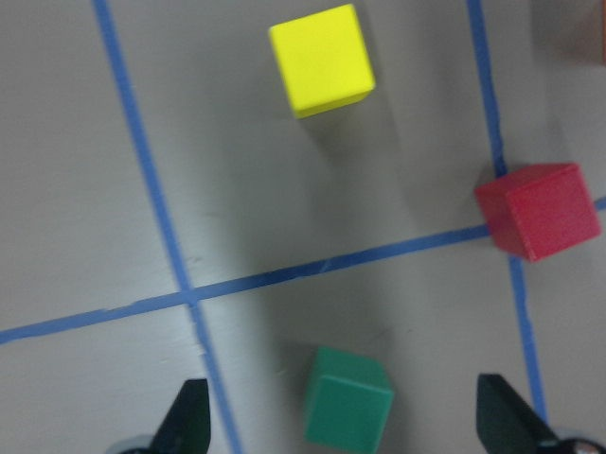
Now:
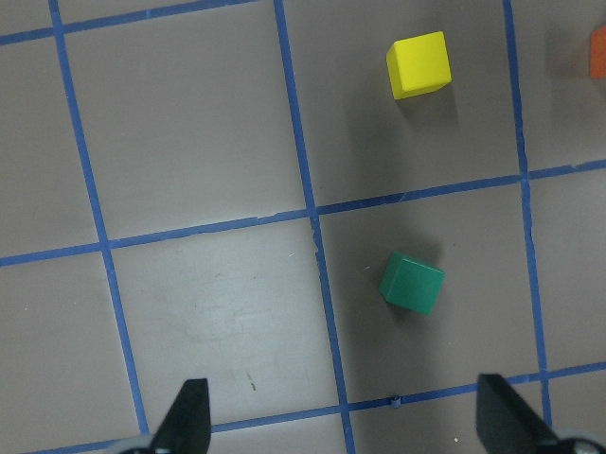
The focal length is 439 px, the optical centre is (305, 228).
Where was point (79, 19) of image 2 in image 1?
out of view
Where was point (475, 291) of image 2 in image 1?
[446, 397]
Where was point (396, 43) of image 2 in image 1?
[273, 30]
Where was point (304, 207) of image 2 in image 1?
[176, 290]
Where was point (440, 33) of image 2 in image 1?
[349, 8]
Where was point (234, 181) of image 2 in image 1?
[64, 258]
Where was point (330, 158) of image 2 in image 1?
[209, 214]
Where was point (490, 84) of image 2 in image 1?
[448, 84]
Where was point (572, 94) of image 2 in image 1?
[577, 91]
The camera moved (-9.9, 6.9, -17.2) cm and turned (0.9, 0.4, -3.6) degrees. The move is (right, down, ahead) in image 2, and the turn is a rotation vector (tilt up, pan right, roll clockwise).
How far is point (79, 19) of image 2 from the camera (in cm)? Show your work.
Match in image 1: out of view, so can't triangulate
Depth by eye ≈ 46.7 cm
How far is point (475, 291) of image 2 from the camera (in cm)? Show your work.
Match in image 1: (446, 397)
Lens distortion: small
Corrected for the turn = (446, 397) rotated by (-0.9, -0.4, 3.6) degrees = (432, 413)
Disparity in y = 413 - 291 = 122 px
Pixels from centre = 413 - 228 = 185 px
Depth = (focal length · move down - pixels from centre · move ahead) / disparity = (439 · 6.9 - 185 · (-17.2)) / 122 = (3029.1 - (-3182)) / 122 = 6211.1 / 122 = 50.9 cm
